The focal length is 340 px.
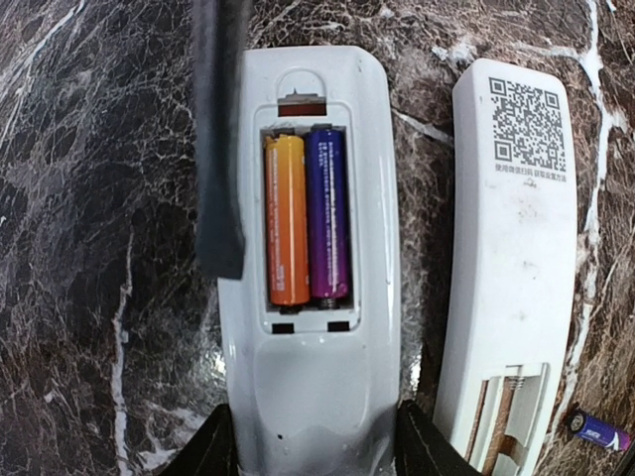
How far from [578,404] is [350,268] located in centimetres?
11.5

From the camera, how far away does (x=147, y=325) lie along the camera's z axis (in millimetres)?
105

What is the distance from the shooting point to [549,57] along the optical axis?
0.099 metres

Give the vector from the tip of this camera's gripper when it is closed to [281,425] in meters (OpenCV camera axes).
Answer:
(-0.010, -0.006, -0.013)

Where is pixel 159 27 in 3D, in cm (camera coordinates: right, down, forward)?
(-5.9, -8.4, 10.7)

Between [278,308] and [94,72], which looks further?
[94,72]

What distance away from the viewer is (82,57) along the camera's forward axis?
4.31 inches

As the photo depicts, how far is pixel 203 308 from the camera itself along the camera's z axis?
0.104 meters

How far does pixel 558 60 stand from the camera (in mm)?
99

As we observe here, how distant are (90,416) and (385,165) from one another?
0.468ft

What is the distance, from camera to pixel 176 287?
0.105 meters

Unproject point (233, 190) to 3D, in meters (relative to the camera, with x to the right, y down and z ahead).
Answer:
(-0.019, -0.013, 0.086)

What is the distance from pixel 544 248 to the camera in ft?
0.255

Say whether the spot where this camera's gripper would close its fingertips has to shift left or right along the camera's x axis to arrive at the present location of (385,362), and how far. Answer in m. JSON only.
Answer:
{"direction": "right", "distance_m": 0.017}

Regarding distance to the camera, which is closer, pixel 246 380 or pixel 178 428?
pixel 246 380

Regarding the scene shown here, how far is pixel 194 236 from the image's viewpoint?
0.105 meters

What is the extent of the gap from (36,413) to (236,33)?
184 mm

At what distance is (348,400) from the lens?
0.079m

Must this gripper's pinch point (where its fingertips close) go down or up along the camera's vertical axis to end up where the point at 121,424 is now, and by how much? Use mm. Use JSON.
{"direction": "down", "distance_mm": 18}

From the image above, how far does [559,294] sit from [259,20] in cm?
13.3

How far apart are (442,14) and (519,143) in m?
0.063

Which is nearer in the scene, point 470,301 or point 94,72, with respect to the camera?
point 470,301

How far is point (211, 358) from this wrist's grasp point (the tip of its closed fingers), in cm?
3.9

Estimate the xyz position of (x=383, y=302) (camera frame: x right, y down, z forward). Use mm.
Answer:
(18, 16, 81)

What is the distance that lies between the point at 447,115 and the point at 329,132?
4.7cm
